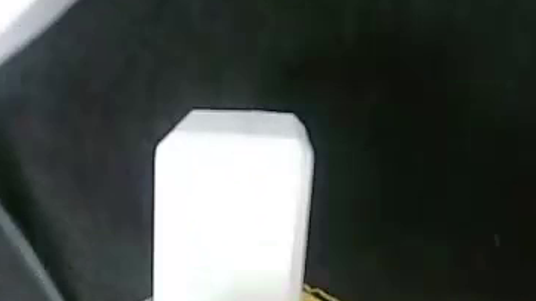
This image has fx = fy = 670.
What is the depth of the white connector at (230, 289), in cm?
10.0
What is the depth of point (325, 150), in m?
0.129
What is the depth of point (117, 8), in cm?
12.7
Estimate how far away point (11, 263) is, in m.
0.145
